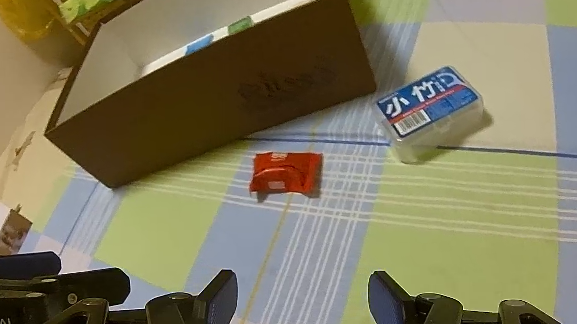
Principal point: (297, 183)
**Question:** How is the red packet positioned relative to the camera? Give its x, y, z in centimetres, where the axes are x right, y down, z forward.
**Answer:** (-2.1, -1.2, 33.6)

**Question:** how far is the blue label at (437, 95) from the camera along each axis (x right, y down, z forward)? give three numbers in centimetres.
**Answer:** (11.2, -7.5, 30.3)

